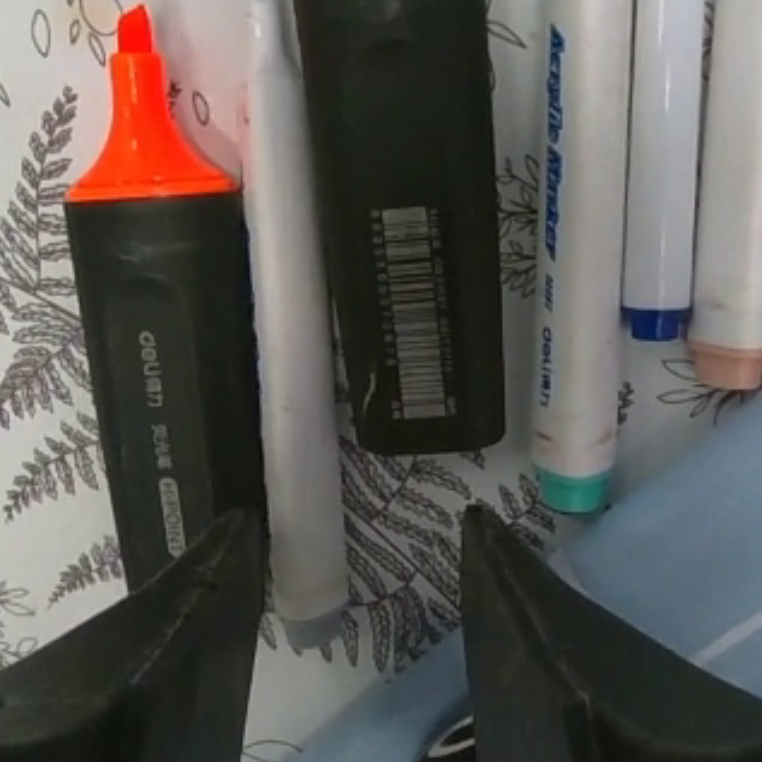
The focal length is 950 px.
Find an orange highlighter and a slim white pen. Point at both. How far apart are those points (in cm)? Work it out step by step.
Orange highlighter: pixel (157, 217), depth ≈ 14.0 cm
Slim white pen: pixel (306, 525), depth ≈ 15.5 cm
Difference across the image ≈ 5.2 cm
Depth difference = 15.5 - 14.0 = 1.5 cm
Straight-line distance = √(difference across the image² + depth difference²) = √(5.2² + 1.5²) = 5.4 cm
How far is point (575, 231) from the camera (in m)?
0.137
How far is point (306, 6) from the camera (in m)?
0.133
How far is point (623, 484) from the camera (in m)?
0.154
